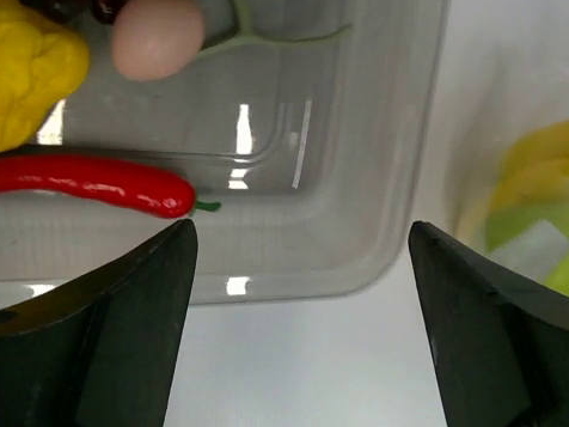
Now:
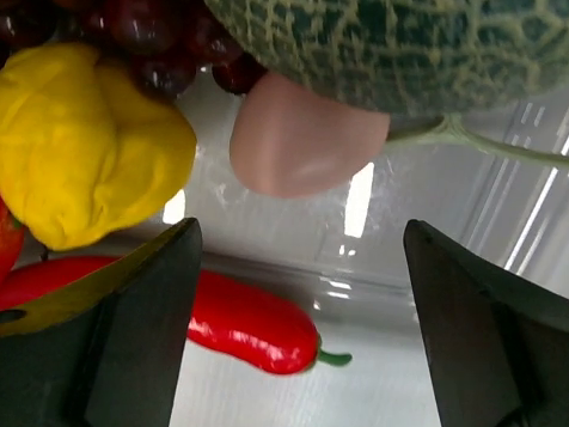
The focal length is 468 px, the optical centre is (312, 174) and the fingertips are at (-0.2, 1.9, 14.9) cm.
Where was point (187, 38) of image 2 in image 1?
out of view
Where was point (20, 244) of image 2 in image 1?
out of view
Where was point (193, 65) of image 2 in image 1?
out of view
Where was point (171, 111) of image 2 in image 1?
[70, 30]
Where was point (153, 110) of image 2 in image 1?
[59, 27]
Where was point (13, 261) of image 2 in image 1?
out of view
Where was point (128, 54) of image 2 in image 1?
out of view
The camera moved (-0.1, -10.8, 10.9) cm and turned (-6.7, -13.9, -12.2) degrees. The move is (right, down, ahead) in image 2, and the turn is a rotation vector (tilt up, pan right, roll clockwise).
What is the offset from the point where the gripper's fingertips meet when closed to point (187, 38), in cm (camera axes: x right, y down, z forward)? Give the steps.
Match in image 1: out of view, so can't triangulate
Depth by eye ~ 13.3 cm
Right of the camera = (x - centre x) * depth / focal length = (187 - 312) * 13.3 / 468 = -3.6 cm
Down from the camera = (y - centre y) * depth / focal length = (38 - 174) * 13.3 / 468 = -3.9 cm
Offset = (right, down, depth) - fingertips = (-3.6, -3.9, 13.3) - (-0.2, 1.9, 14.9) = (-3.4, -5.8, -1.6) cm
Between the fingers? no
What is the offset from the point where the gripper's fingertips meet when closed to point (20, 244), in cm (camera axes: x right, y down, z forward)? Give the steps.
Match in image 1: out of view, so can't triangulate
Depth by eye ~ 17.7 cm
Right of the camera ~ -11.2 cm
Down from the camera ~ 2.7 cm
Offset = (right, down, depth) - fingertips = (-11.2, 2.7, 17.7) - (-0.2, 1.9, 14.9) = (-11.0, 0.8, 2.8) cm
Between the fingers? no
